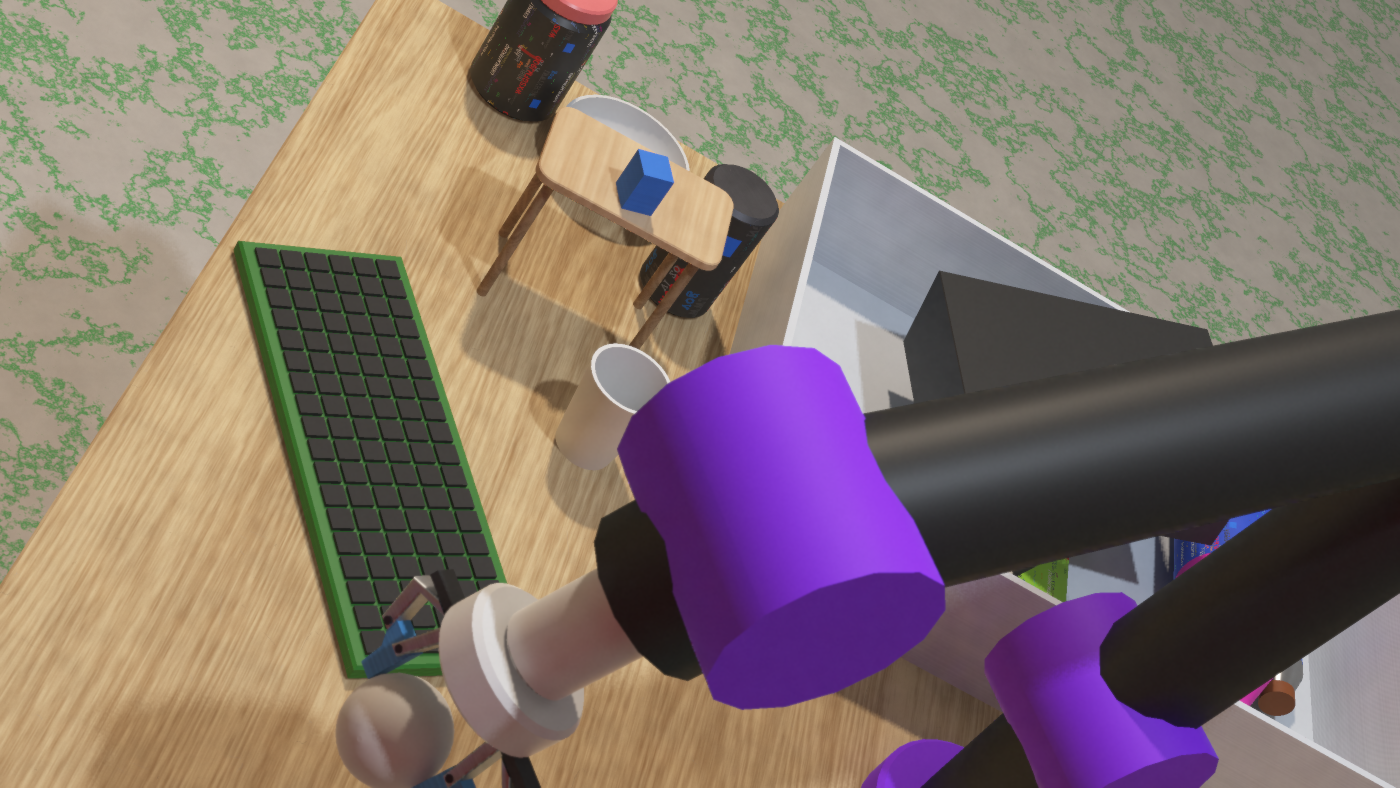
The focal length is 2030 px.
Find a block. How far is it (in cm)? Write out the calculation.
Pixel: (644, 182)
Opposite edges: (626, 209), (662, 155)
Apparent span = √((662 - 626)² + (209 - 155)²) = 65 px
Real span ≈ 4.8 cm
Distance from the camera = focal length · real span / apparent span = 2030 · 4.8 / 65 = 149.9 cm
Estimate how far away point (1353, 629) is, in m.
1.756
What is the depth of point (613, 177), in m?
1.514
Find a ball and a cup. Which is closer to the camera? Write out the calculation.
Ball: at (394, 731), depth ≈ 95.4 cm
Cup: at (595, 407), depth ≈ 145.2 cm
Compare the depths: 95.4 < 145.2
Closer: ball
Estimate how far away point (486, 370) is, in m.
1.514
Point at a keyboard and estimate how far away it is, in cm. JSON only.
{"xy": [366, 437], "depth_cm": 138.8}
